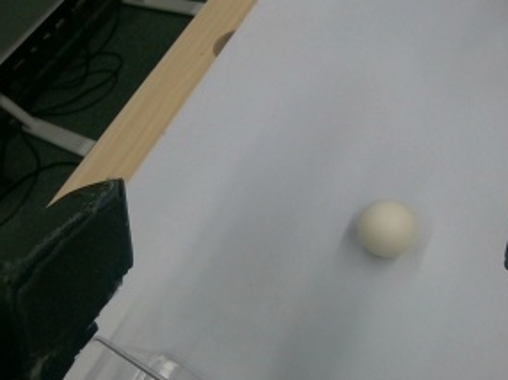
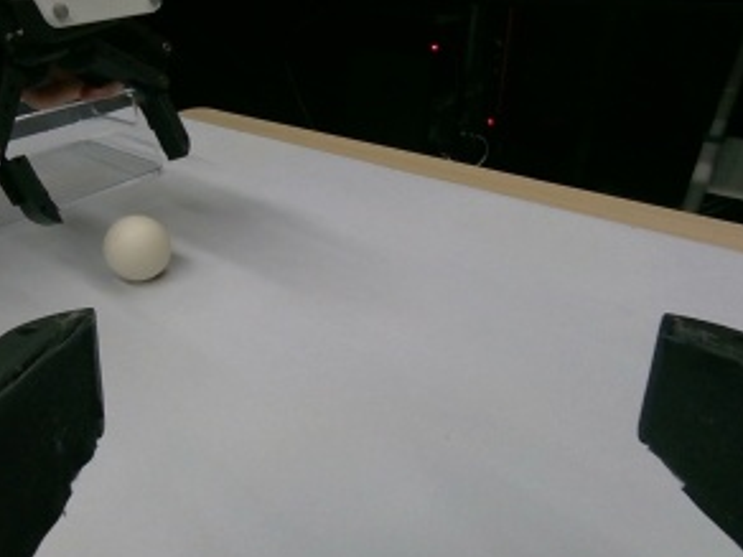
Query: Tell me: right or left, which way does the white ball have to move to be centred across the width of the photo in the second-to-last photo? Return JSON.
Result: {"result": "left"}
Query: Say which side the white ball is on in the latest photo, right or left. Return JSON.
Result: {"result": "left"}
